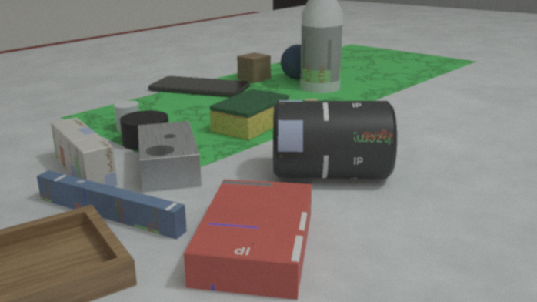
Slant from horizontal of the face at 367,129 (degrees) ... 56
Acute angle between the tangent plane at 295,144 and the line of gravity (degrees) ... 13
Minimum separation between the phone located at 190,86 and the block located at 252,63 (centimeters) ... 1.7
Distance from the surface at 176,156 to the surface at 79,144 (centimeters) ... 9.5
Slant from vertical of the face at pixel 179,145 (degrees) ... 90
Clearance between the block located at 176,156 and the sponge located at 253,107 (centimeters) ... 5.4
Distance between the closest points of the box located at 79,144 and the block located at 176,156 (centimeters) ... 2.4
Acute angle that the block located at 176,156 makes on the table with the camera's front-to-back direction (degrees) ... 14
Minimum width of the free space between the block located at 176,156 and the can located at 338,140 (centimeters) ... 6.8
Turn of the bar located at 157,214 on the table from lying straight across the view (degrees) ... 26
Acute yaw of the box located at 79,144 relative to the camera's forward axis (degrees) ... 36
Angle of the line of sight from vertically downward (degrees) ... 68
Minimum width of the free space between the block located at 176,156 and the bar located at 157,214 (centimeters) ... 4.0
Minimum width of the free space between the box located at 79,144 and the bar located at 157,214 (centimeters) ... 1.6
